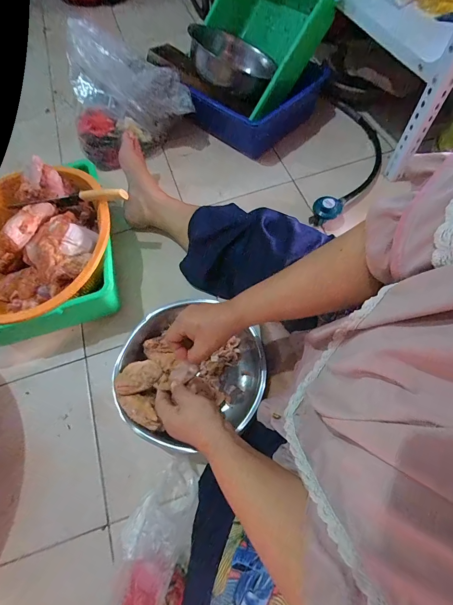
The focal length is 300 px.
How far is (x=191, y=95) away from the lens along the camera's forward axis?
0.787 m

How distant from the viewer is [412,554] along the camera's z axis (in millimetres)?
190

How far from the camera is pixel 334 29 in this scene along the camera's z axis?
2.753 ft

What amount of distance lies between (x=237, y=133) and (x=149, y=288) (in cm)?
49.4

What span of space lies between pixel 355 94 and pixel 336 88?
0.063 metres

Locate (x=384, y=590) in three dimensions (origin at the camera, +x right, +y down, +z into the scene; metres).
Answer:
(0.108, 0.197, 0.207)

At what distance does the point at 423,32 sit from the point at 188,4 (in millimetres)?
1094

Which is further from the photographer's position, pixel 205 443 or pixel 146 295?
pixel 146 295

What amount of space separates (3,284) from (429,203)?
0.768 m

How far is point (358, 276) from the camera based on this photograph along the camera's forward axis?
0.349 m

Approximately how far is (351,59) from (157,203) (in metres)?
0.752

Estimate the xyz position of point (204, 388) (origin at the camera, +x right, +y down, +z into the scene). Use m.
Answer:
(-0.040, 0.155, 0.543)

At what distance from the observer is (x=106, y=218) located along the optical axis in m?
0.611

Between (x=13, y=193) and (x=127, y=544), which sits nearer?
(x=127, y=544)

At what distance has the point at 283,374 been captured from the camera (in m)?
0.533

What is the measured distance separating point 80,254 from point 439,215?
578 mm

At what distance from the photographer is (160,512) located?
0.446 meters

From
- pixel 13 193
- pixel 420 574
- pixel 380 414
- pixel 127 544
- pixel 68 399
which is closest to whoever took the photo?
pixel 420 574

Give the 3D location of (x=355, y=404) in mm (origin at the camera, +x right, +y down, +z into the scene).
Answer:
(118, 94, 278)

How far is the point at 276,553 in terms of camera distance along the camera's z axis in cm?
29.1

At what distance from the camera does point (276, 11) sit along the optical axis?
818 millimetres

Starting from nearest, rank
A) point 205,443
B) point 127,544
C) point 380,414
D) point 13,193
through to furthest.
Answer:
point 380,414, point 205,443, point 127,544, point 13,193

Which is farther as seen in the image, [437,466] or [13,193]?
[13,193]
